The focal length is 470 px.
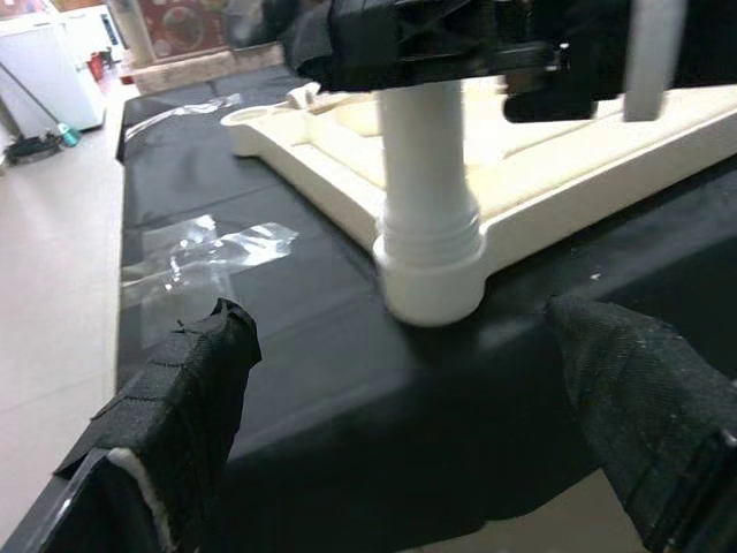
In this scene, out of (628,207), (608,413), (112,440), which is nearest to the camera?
(112,440)

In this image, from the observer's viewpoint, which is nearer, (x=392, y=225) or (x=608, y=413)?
(x=608, y=413)

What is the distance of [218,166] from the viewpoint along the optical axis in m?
0.496

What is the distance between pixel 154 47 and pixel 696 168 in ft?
3.871

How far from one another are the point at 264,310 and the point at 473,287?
125mm

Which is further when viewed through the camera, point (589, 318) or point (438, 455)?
point (438, 455)

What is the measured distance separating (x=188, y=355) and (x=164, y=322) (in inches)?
9.10

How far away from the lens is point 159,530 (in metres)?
0.064

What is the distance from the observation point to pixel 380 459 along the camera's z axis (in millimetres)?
226

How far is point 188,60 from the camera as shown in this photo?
1.125 m

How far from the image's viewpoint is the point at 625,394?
0.077 metres

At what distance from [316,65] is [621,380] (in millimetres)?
132

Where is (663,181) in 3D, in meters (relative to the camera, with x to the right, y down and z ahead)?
(0.200, -0.067, 0.321)

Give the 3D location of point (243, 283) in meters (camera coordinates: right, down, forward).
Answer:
(-0.085, 0.003, 0.310)

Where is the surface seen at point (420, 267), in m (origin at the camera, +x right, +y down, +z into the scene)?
(0.023, -0.005, 0.228)

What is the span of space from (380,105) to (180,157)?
0.419m

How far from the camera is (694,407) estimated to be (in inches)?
2.50

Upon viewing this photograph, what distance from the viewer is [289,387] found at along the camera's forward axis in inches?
9.04

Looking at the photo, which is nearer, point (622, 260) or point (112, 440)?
point (112, 440)

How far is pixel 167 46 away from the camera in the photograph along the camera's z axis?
3.666 feet

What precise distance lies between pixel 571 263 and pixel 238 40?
44.29 inches

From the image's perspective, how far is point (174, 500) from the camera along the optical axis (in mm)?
66

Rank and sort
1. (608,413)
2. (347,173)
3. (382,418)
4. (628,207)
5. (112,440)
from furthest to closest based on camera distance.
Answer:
(347,173), (628,207), (382,418), (608,413), (112,440)
